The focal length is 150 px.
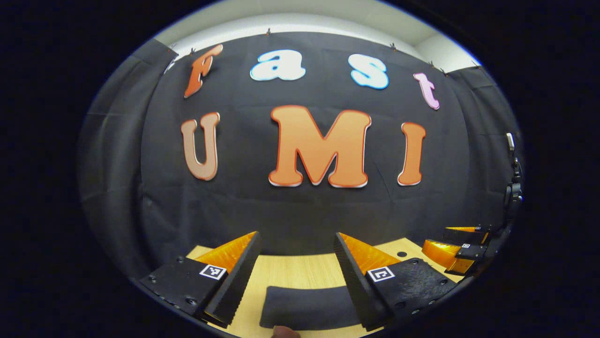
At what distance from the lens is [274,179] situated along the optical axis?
47.9cm

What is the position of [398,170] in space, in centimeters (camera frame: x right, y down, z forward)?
(39.7, -0.8, 50.6)

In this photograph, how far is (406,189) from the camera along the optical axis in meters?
0.53

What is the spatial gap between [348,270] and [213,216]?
590mm

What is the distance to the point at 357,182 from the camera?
1.619ft

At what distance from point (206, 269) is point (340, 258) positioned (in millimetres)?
90

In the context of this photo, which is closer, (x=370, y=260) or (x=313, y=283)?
(x=370, y=260)

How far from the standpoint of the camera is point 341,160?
1.563 feet

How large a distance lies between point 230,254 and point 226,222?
51.9 centimetres

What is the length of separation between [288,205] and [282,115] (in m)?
0.34

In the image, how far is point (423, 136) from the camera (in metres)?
0.49

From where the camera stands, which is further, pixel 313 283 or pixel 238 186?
pixel 238 186

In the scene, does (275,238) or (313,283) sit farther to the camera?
(275,238)

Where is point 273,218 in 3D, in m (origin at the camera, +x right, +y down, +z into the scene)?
(-0.094, 0.190, 0.515)

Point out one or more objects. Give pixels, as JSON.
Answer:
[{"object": "jeans", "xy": [307, 307]}, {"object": "table", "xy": [300, 274]}]

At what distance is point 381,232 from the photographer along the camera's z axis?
554mm

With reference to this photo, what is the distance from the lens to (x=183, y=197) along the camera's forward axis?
19.73 inches

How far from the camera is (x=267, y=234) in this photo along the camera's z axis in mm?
520
